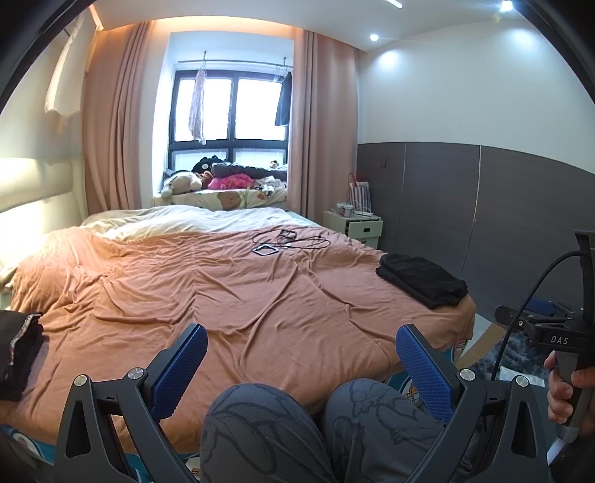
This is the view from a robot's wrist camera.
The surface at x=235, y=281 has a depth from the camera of 2.5 feet.
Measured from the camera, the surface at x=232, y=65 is 6.1 feet away.
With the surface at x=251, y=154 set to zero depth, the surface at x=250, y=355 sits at -7.3 feet.
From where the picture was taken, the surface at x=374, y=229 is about 6.7 feet away.
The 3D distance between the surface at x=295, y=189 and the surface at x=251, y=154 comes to 3.6 feet.
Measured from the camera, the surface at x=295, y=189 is 6.6 feet away.
